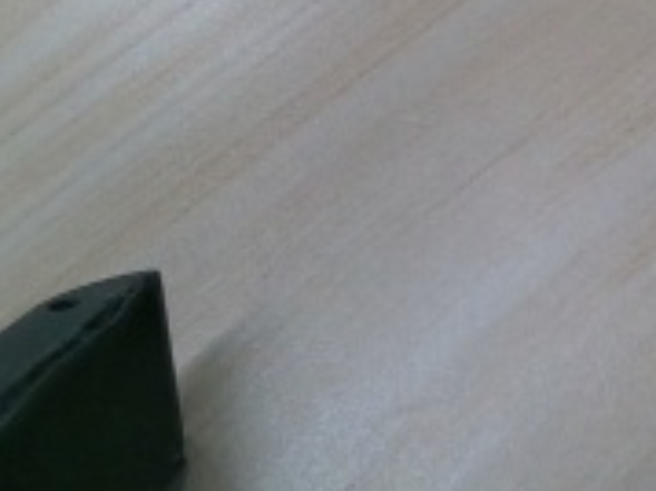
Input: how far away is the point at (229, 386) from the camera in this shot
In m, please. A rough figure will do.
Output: 0.11 m
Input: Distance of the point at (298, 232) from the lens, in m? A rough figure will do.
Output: 0.11 m
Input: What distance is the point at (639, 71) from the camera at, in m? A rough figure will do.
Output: 0.12 m
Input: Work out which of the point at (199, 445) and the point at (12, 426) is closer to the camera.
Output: the point at (12, 426)
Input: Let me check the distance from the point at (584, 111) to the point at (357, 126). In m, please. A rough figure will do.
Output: 0.03 m
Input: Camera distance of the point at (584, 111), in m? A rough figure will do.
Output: 0.12 m
